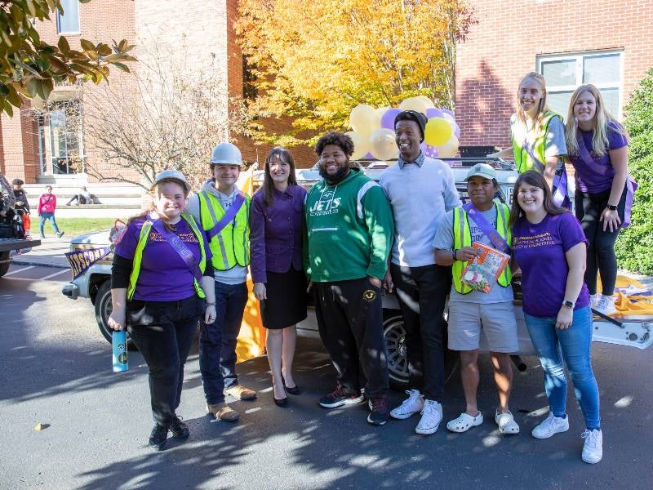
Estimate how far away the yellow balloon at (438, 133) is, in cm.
587.9
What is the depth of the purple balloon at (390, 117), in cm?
627.5
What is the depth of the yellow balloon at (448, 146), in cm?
602.7
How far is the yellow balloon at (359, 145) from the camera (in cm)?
635.2
